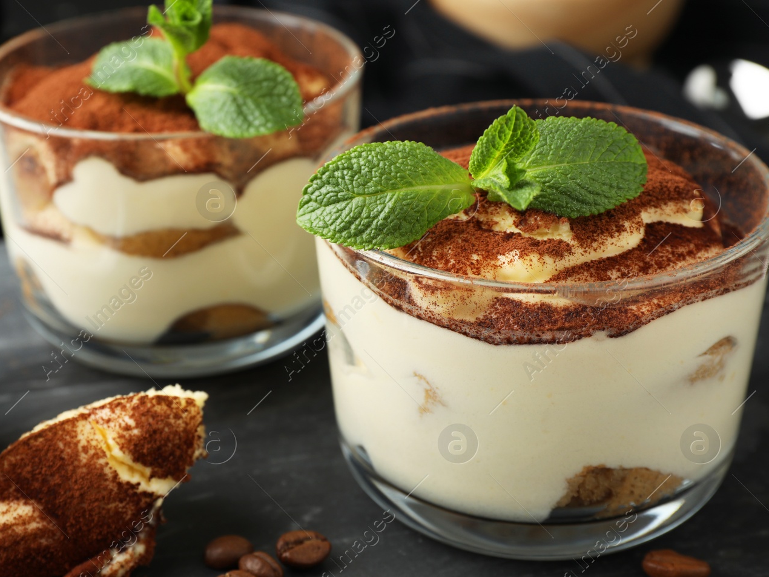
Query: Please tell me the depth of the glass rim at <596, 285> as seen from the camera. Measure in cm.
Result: 26.1 cm
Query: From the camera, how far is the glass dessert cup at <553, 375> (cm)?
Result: 27.0 cm
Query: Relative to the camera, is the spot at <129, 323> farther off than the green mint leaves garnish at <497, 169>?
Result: yes
